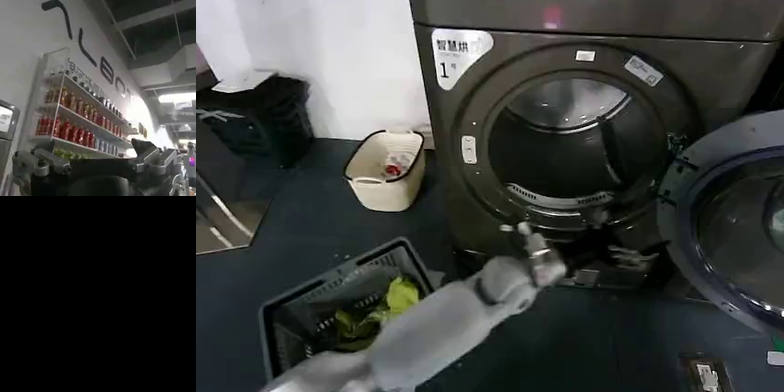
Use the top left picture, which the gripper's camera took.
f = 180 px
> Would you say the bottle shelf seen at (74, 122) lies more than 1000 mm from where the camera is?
yes
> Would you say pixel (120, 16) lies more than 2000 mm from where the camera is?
yes
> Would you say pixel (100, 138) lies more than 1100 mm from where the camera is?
yes
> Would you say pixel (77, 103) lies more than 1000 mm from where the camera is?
yes
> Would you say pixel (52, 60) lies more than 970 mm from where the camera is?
yes
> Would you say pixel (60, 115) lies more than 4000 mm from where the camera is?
no
